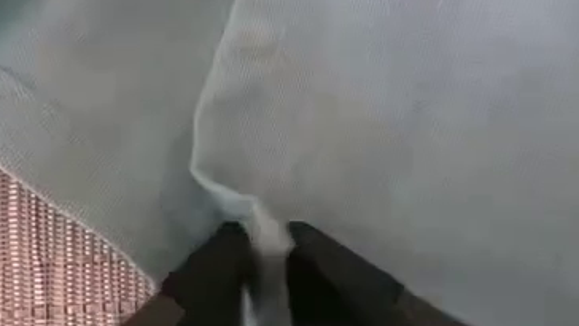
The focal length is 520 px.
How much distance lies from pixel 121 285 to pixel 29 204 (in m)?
0.029

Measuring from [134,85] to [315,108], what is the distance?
42 mm

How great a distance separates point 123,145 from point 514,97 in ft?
0.304

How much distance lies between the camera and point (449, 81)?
0.127m

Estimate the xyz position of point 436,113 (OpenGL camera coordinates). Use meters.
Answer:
(0.034, 0.012, -0.126)

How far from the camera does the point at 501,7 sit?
0.431 ft

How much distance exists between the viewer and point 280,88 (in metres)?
0.119

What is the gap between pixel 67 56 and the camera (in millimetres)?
111

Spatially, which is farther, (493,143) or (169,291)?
(493,143)

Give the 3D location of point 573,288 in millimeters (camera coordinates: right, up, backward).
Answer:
(64, -29, -127)

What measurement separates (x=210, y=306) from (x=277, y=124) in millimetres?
57

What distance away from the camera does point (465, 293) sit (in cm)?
12.3

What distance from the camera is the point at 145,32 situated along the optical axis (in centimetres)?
11.6

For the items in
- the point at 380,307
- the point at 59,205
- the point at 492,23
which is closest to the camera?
the point at 380,307

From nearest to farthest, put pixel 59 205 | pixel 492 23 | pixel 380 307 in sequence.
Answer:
pixel 380 307
pixel 59 205
pixel 492 23

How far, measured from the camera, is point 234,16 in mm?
120

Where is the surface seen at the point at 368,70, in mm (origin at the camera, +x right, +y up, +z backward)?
(18, 22, -124)

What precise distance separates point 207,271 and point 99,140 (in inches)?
1.93

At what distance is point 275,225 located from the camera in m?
0.111

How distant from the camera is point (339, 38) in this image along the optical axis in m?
0.123

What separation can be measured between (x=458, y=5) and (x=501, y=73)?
0.019 meters

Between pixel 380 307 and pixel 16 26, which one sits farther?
pixel 16 26
